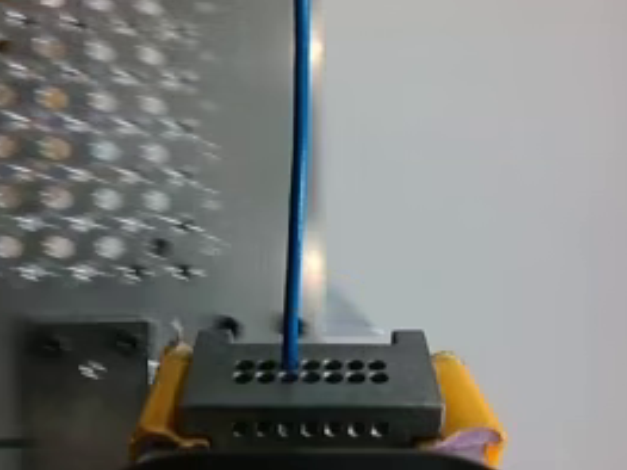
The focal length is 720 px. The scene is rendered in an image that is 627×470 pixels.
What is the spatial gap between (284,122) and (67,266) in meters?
0.11

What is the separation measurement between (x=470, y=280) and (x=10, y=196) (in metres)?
0.22

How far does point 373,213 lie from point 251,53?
0.09m

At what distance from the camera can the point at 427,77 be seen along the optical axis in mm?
347

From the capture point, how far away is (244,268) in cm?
31.4

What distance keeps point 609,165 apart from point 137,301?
0.820 ft

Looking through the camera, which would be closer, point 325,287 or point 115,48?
point 115,48

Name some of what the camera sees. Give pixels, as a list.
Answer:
- black connector [313,385]

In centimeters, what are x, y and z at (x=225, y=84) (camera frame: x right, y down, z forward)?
(-3.8, -6.4, 31.1)

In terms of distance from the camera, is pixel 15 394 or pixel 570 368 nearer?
pixel 15 394

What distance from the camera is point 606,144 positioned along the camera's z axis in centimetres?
37.9

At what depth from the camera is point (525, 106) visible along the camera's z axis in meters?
0.36

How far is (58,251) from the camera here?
0.29 meters

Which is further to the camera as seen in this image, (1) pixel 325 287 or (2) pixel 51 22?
(1) pixel 325 287

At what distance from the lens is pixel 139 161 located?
30.2 cm

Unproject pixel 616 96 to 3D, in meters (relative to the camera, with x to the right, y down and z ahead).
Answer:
(0.156, -0.071, 0.379)

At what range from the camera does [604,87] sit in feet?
1.24

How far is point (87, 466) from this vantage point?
0.962ft
